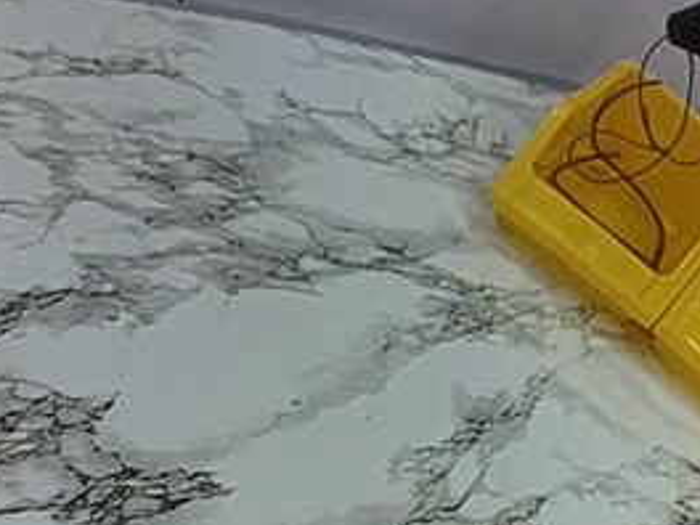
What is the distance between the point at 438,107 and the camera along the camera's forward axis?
1.936ft

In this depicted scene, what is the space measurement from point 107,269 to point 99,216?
0.03 m

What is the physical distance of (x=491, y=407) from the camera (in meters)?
0.42

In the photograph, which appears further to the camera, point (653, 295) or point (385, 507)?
point (653, 295)

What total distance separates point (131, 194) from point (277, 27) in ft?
0.66

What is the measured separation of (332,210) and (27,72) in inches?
7.00

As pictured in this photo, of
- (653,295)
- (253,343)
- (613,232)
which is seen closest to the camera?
(253,343)

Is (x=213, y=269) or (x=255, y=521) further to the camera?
(x=213, y=269)

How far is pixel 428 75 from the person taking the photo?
2.012ft

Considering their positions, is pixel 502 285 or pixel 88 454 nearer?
pixel 88 454

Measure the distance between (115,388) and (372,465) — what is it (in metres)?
0.11

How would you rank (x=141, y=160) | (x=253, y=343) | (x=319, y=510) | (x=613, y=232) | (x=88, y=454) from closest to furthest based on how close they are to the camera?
1. (x=88, y=454)
2. (x=319, y=510)
3. (x=253, y=343)
4. (x=141, y=160)
5. (x=613, y=232)

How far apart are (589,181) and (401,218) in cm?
17.8

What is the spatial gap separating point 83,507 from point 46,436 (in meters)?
0.03

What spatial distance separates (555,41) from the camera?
699 mm

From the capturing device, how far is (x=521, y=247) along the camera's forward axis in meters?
0.52

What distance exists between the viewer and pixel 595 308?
514mm

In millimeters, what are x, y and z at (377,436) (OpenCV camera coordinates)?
(11, 74, 382)

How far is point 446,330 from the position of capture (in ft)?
1.47

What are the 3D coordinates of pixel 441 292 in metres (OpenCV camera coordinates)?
(0.048, 0.016, 0.463)

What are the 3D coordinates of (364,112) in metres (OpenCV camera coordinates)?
(0.008, -0.092, 0.548)

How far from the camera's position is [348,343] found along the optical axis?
41.1 centimetres

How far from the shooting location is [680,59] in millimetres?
760
